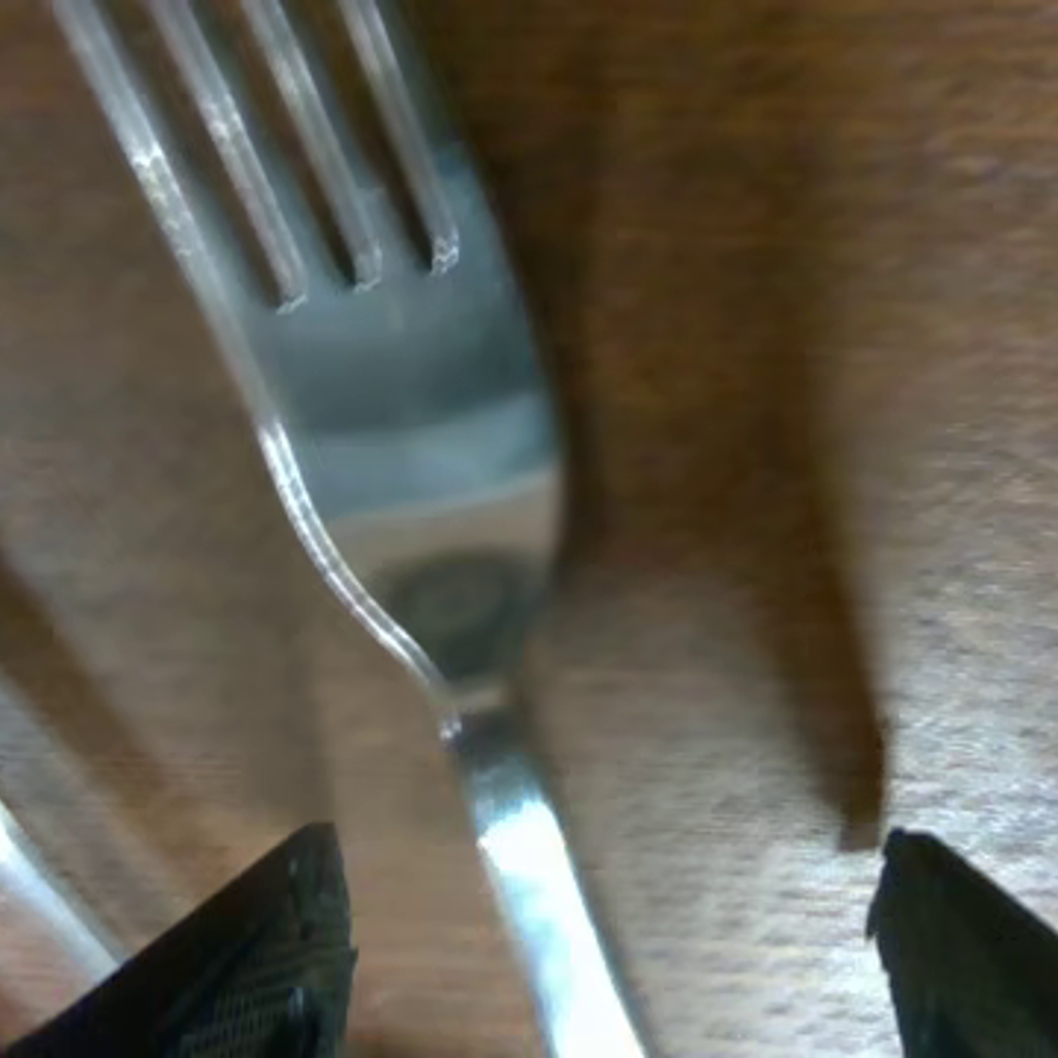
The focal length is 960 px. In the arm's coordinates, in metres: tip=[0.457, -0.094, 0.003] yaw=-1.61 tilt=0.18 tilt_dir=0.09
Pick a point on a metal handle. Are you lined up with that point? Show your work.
Metal handle: at (574, 950)
Where the gripper would land: (608, 827)
Error right in the picture: about -0.004 m
Error up in the picture: about -0.017 m
Picture right, in the arm's axes = (cos(yaw), sin(yaw)) = (cos(-1.61), sin(-1.61)) = (-0.039, -0.999)
Picture up, in the arm's axes = (-sin(yaw), cos(yaw)) = (0.999, -0.039)
Move = error right * picture right + error up * picture up = -0.004 * (-0.039, -0.999) + (-0.017) * (0.999, -0.039) = (-0.017, 0.005) m
Goal = tip + move = (0.457, -0.094) + (-0.017, 0.005) = (0.440, -0.089) m
Length of the move = sqrt((-0.017)^2 + 0.005^2) = 0.018 m
Lined up (within 0.02 m)? 0.018 < 0.02, so yes
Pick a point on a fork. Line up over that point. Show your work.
Fork: at (377, 348)
Where the gripper would land: (608, 827)
Error right in the picture: about -0.022 m
Error up in the picture: about 0.051 m
Picture right, in the arm's axes = (cos(yaw), sin(yaw)) = (cos(-1.61), sin(-1.61)) = (-0.039, -0.999)
Picture up, in the arm's axes = (-sin(yaw), cos(yaw)) = (0.999, -0.039)
Move = error right * picture right + error up * picture up = -0.022 * (-0.039, -0.999) + 0.051 * (0.999, -0.039) = (0.052, 0.020) m
Goal = tip + move = (0.457, -0.094) + (0.052, 0.020) = (0.509, -0.074) m
Length of the move = sqrt(0.052^2 + 0.020^2) = 0.056 m
Lined up before moving (within 0.02 m)? 0.056 >= 0.02, so no
